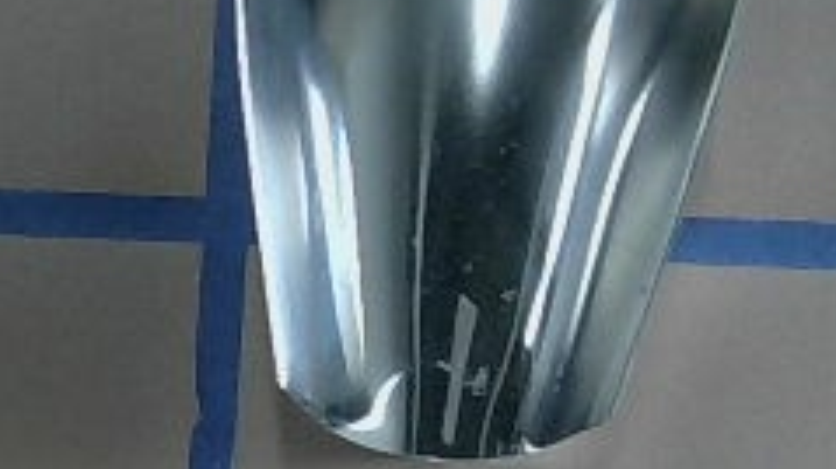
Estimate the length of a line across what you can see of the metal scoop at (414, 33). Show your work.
Actual size ≈ 9.5 cm
Opposite edges: (239, 33), (729, 33)
Size in pixels = 729 − 239 = 490 px
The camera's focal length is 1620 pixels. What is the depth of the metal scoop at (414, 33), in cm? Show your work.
Depth = focal length × actual size ÷ size in pixels = 1620 × 9.5 ÷ 490 = 31.4 cm
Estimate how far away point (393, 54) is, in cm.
32.6
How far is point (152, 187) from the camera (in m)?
0.36
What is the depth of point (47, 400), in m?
0.36
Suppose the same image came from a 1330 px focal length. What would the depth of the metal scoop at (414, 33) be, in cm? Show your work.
Depth = focal length × actual size ÷ size in pixels = 1330 × 9.5 ÷ 490 = 25.8 cm
